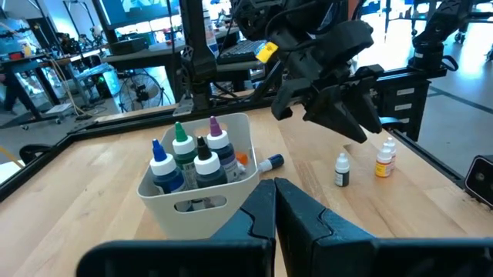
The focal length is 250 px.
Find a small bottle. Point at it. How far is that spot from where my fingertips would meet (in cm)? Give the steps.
Where the fingertips would meet: at (271, 184), depth ≈ 11.0 cm
Small bottle: at (341, 180), depth ≈ 33.8 cm
Forward = object depth - fingertip depth = 33.8 - 11.0 = 22.8 cm
Right of the fingertips ≈ 11.6 cm
Down from the fingertips ≈ 3.4 cm
Total distance = sqrt(forward^2 + right^2 + down^2) = sqrt(22.8^2 + 11.6^2 + 3.4^2) = 25.8 cm
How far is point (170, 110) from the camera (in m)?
0.72
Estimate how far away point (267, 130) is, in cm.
54.0
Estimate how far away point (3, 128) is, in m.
3.76
